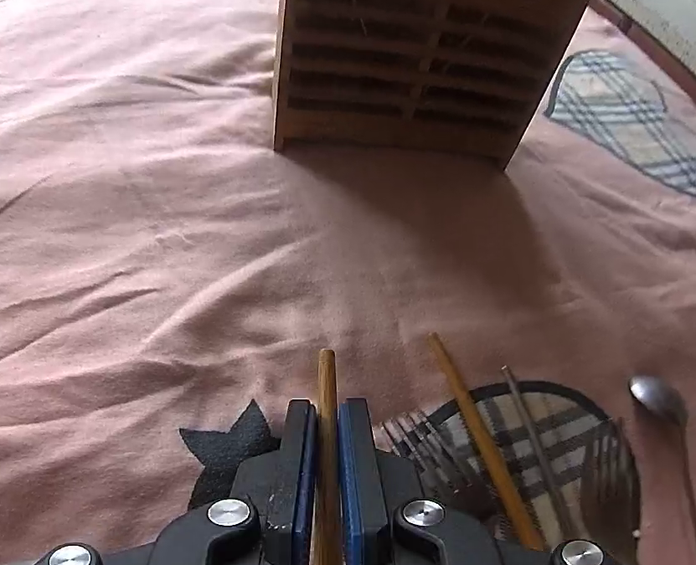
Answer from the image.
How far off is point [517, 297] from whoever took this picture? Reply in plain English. Its depth is about 23.7cm.
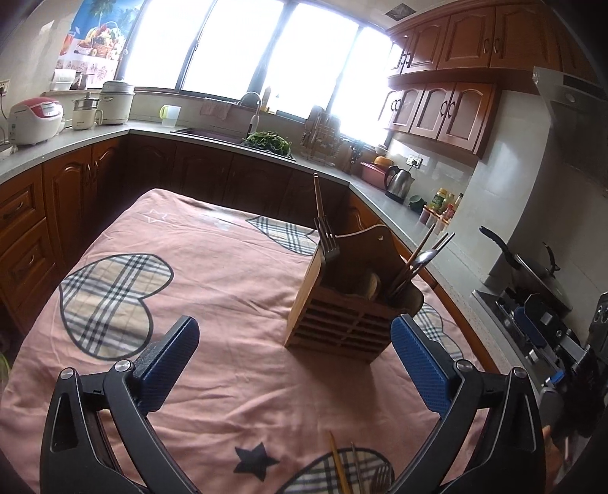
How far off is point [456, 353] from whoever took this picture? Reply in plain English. Its depth is about 37.3cm.
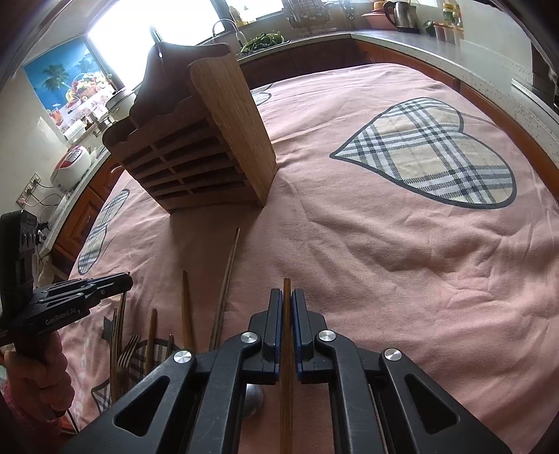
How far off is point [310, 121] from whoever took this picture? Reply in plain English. Its depth is about 25.9cm.
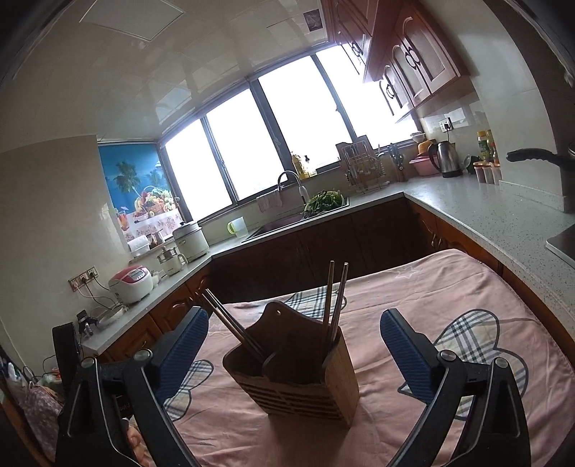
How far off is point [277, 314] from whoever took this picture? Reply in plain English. Its depth is about 26.3cm.
